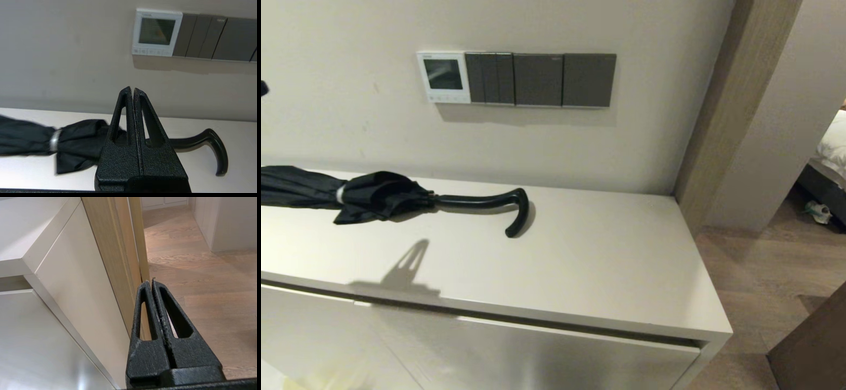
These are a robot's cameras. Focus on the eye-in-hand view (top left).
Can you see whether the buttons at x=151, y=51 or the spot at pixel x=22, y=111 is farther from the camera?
the spot at pixel x=22, y=111
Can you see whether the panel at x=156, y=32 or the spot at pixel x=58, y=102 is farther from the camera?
the spot at pixel x=58, y=102
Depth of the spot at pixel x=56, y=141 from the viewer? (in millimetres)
343 millimetres
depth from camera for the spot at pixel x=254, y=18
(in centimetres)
34.4 centimetres
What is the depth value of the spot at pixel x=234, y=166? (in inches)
14.9 inches
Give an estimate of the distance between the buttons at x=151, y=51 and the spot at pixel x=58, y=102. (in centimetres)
28.3 centimetres
